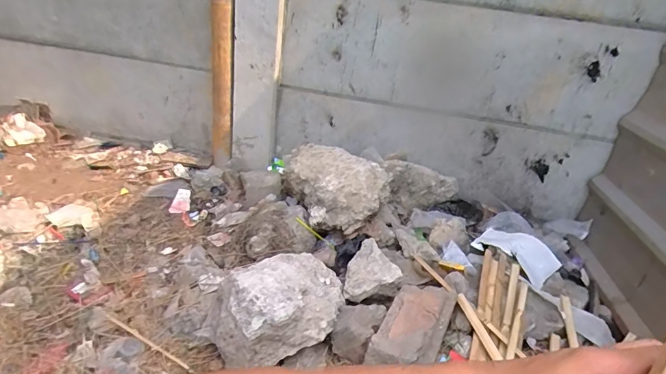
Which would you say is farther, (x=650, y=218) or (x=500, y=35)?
(x=500, y=35)

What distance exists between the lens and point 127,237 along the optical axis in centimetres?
130.7

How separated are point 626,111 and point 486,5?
64.7cm

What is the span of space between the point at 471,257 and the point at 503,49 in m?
0.758

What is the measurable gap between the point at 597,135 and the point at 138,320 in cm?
165.6

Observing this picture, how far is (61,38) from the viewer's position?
1492mm

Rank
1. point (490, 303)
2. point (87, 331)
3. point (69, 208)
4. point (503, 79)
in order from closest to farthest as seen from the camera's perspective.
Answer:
point (87, 331)
point (490, 303)
point (69, 208)
point (503, 79)

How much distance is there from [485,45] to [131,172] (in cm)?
143.3

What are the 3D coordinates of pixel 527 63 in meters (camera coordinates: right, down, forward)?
(0.702, -0.446, 1.435)

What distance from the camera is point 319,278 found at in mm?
1115

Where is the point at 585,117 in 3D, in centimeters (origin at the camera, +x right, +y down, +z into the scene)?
(94.0, -25.9, 148.4)

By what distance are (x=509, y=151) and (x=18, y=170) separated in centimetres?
187.2

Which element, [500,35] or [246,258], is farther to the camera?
[500,35]

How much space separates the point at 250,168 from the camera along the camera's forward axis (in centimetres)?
172.7

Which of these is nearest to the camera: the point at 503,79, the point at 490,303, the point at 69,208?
the point at 490,303

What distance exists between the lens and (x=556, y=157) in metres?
1.555

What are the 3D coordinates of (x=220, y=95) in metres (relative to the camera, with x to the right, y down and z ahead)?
(-0.449, -0.364, 1.587)

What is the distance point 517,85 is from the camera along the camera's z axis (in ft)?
4.855

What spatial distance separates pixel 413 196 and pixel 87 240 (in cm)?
117.1

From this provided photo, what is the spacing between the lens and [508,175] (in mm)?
1624

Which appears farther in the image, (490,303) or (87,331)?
(490,303)

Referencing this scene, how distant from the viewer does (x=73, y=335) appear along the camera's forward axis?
97.7 cm

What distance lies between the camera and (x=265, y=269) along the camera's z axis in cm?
101.7
